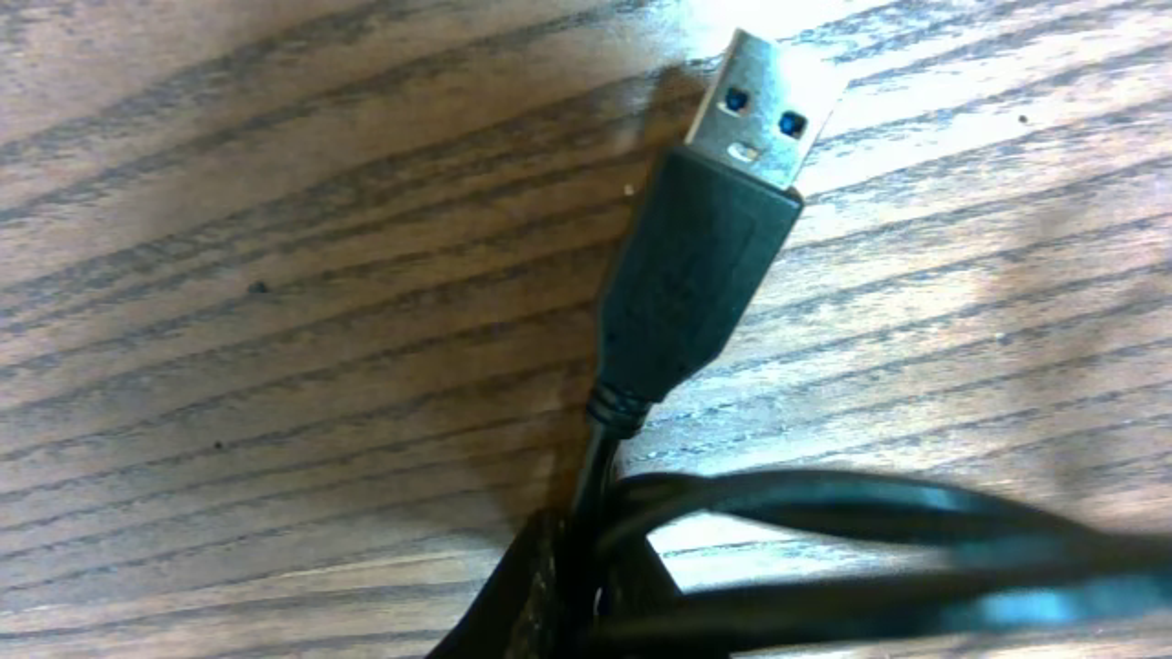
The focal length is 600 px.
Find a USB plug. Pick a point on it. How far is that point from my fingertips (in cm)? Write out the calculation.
Where the fingertips would meet: at (582, 541), depth ≈ 9.5 cm
USB plug: at (718, 211), depth ≈ 6.8 cm
Ahead = object depth - fingertip depth = 6.8 - 9.5 = -2.7 cm
Right of the fingertips ≈ 1.6 cm
Down from the fingertips ≈ -4.7 cm
Distance = √(ahead² + right² + down²) = √((-2.7)² + 1.6² + (-4.7)²) = 5.7 cm
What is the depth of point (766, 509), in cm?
9.6
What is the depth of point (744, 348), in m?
0.087
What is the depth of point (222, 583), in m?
0.096
